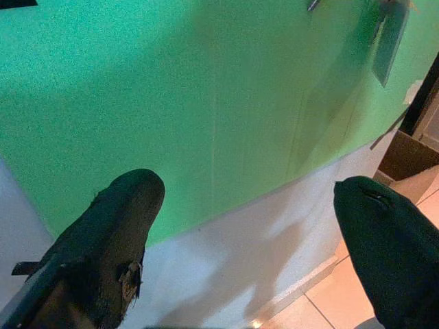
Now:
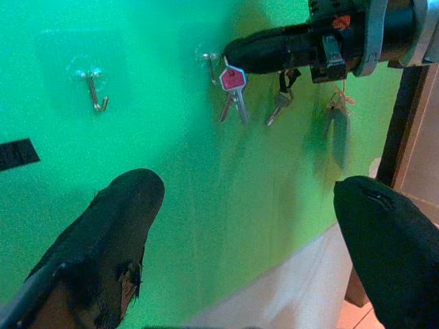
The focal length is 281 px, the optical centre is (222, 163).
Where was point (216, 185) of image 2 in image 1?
[242, 80]
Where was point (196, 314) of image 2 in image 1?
[208, 219]
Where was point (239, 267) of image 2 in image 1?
[255, 178]
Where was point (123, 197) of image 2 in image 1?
on the gripper
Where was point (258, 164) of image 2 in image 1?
[291, 61]
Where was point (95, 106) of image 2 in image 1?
out of view
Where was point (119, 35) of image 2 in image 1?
out of view
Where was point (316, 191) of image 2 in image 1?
[347, 107]
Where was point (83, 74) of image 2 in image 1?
out of view
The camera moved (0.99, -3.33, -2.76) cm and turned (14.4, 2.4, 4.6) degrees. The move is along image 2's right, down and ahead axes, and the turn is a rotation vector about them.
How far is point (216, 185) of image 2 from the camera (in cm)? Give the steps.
Same point in image 1: (242, 80)
Lens distortion: small
With the camera's turn undone = (242, 80) rotated by (-14.4, -2.4, -4.6) degrees = (226, 152)
Parallax in y = 152 − 185 = -33 px
Pixels from centre = 152 − 163 = -11 px
Depth = (focal length × move down − pixels from centre × move ahead) ÷ parallax = (281 × (-3.33) − (-11) × (-2.76)) ÷ (-33) = (-935.73 − 30.36) ÷ (-33) = -966.09 ÷ (-33) = 29.3 cm
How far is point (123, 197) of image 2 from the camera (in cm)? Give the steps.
Same point in image 1: it moves with the camera, so can't triangulate
Depth by eye ≈ 7.6 cm
